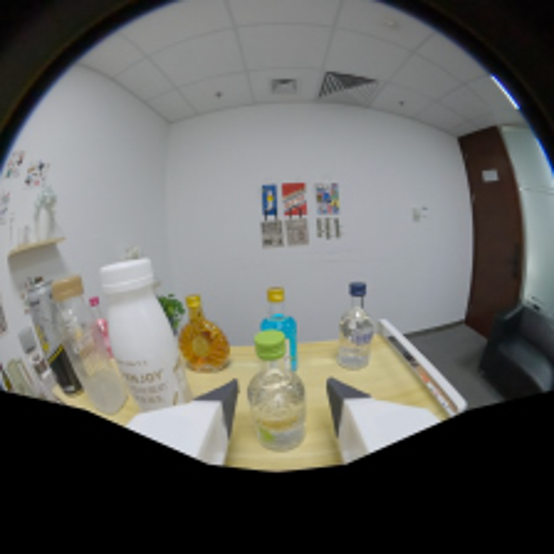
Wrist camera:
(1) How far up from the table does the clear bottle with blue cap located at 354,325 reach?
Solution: 9.6 cm
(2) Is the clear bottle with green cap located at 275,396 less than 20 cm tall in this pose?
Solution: yes
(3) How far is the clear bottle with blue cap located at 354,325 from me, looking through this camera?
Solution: 21.4 cm
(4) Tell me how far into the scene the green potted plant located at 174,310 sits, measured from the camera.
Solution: 131.3 cm
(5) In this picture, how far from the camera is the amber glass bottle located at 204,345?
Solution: 23.1 cm
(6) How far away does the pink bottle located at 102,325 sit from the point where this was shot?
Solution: 24.1 cm
